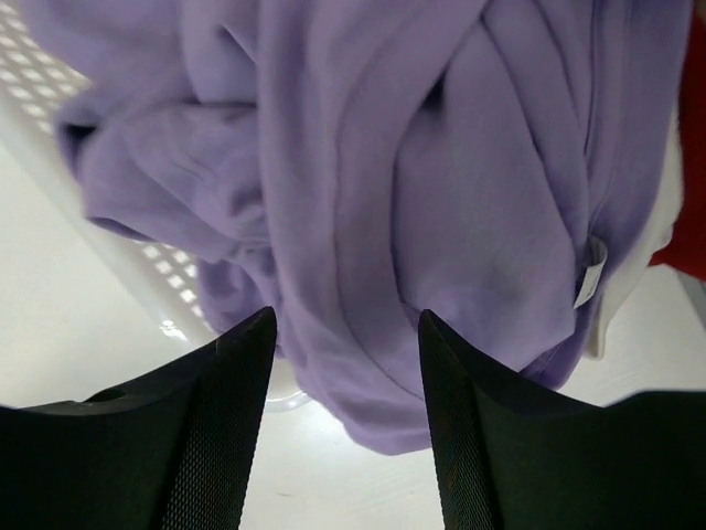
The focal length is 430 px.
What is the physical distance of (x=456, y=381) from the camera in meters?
0.090

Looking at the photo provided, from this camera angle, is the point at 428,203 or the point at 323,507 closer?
the point at 428,203

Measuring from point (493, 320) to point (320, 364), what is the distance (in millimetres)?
68

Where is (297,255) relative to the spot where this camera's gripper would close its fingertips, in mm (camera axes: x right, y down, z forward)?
(-17, -21, 5)

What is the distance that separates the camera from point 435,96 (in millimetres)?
143

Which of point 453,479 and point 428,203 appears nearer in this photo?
point 453,479

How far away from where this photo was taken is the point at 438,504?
1.241 feet

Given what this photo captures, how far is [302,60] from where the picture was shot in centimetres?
13.7

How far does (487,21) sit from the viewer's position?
0.448 feet

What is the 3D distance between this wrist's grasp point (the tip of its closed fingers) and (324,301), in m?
0.013

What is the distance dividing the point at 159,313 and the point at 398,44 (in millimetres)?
185

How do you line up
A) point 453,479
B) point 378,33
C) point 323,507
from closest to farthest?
point 453,479, point 378,33, point 323,507

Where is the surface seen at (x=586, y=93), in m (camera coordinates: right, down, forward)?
(0.075, -0.056, 0.143)

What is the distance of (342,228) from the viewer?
14.9 centimetres

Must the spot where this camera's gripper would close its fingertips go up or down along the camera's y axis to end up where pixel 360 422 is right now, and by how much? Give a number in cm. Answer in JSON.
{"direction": "down", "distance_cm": 4.8}

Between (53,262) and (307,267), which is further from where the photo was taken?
(53,262)

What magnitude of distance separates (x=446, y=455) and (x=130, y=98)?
0.174 m

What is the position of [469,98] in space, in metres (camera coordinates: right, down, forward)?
(0.034, -0.052, 0.139)

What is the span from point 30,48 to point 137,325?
0.213 metres

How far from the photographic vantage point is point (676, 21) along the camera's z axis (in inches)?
5.57

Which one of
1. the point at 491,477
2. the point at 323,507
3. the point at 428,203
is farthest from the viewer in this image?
the point at 323,507

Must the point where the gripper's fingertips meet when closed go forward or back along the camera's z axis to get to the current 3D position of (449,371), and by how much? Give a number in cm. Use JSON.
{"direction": "back", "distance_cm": 5.3}

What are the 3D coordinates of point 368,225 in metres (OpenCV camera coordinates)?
(0.002, -0.012, 0.150)

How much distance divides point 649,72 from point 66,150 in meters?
0.238

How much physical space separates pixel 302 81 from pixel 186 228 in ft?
0.312

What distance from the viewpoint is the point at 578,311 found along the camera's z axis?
0.572ft

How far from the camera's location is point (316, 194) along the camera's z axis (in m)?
0.146
